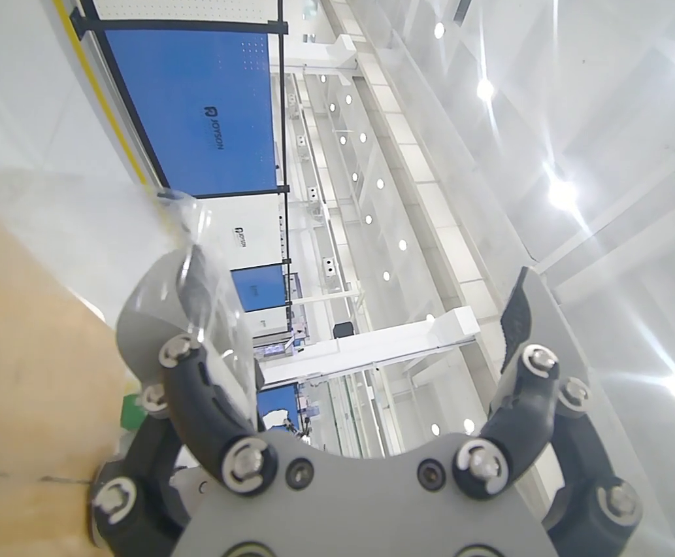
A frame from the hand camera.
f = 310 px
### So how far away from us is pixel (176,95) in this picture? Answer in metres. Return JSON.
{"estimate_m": 2.10}

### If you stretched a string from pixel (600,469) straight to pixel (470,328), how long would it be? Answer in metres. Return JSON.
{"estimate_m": 5.03}

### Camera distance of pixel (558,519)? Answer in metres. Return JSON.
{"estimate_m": 0.06}

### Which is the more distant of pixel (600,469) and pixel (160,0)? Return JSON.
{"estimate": "pixel (160,0)"}

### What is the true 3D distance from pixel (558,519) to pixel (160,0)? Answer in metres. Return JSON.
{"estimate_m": 2.47}

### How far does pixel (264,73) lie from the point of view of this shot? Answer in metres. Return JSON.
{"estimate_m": 2.07}

